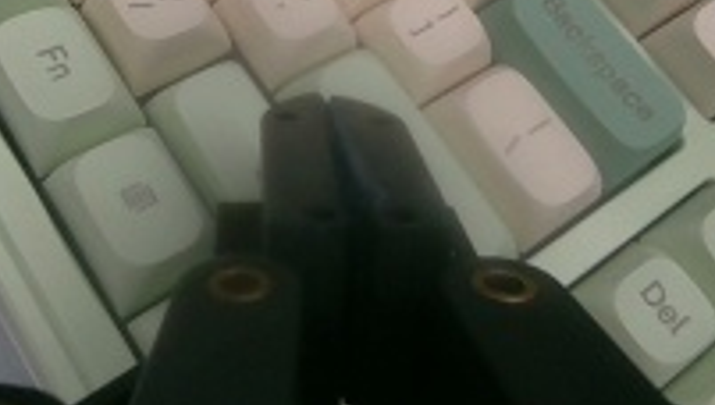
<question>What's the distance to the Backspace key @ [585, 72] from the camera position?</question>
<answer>I'd say 12.8 cm.</answer>
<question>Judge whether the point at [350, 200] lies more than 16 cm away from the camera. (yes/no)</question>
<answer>No.</answer>
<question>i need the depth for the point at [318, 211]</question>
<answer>Close to 8.0 cm.</answer>
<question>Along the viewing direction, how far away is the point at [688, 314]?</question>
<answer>Maybe 12.1 cm.</answer>
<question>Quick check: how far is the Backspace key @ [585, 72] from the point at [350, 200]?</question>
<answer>Just about 6.3 cm.</answer>
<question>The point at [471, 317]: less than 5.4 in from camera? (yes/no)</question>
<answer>Yes.</answer>
